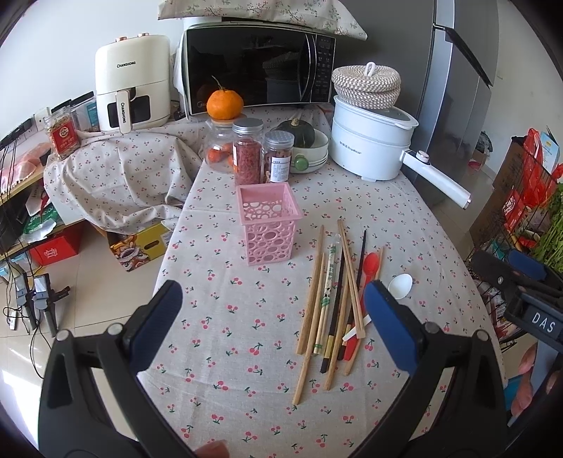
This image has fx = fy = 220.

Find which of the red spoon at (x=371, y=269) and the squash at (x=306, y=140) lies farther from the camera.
The squash, I'd say.
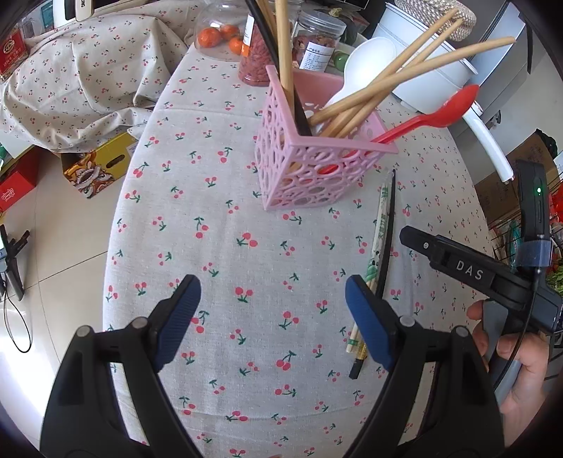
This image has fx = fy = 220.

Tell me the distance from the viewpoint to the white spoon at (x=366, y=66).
Estimated at 11.5 cm.
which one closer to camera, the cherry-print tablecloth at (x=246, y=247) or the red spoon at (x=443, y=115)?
The red spoon, by the look of it.
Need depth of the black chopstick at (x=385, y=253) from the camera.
19.8 cm.
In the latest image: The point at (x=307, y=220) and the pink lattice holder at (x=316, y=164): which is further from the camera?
The point at (x=307, y=220) is the farther one.
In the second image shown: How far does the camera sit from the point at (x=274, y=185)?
15.3 cm.
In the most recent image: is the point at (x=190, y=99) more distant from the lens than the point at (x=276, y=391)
Yes
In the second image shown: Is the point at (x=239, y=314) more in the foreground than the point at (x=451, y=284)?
Yes
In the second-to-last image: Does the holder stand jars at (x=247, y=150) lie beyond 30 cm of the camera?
Yes
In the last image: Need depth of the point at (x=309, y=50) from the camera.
Maybe 19.9 cm.
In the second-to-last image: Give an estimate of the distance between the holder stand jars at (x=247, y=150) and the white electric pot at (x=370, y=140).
Straight line: 27.6 cm.
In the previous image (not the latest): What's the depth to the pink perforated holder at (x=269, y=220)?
The pink perforated holder at (x=269, y=220) sits about 26.0 cm away.
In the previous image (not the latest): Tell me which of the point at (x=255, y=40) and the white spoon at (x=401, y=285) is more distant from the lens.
The point at (x=255, y=40) is further away.
